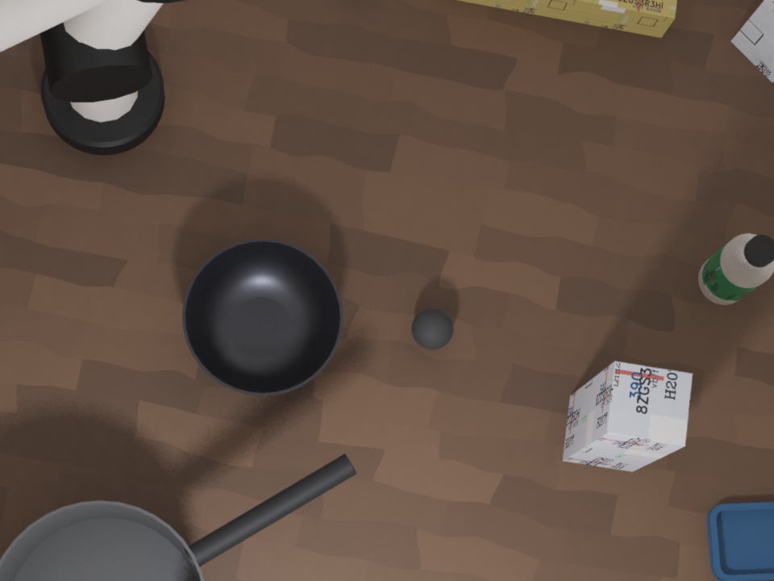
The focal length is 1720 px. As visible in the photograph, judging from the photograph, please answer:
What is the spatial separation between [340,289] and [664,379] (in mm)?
369

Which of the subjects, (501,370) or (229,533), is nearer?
(229,533)

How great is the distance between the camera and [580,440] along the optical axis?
1.673m

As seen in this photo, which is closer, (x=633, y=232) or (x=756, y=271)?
(x=756, y=271)

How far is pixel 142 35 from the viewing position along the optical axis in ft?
5.223

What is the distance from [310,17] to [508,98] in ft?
0.747

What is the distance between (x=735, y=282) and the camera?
1.719 m

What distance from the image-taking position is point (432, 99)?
5.974 feet

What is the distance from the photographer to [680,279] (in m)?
1.805

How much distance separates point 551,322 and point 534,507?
0.193 metres

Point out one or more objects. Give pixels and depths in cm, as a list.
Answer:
- box [628,416]: 155.8 cm
- ball [432,328]: 172.3 cm

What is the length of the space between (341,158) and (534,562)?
0.461 metres

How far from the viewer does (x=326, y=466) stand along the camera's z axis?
1587mm

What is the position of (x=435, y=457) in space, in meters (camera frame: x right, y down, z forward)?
(0.049, 0.168, 1.738)

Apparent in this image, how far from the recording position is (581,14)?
6.020 feet

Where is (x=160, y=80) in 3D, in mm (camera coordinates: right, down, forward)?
(-232, -215, 1760)

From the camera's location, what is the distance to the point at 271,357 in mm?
1739

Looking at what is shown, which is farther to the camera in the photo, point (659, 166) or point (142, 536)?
point (659, 166)
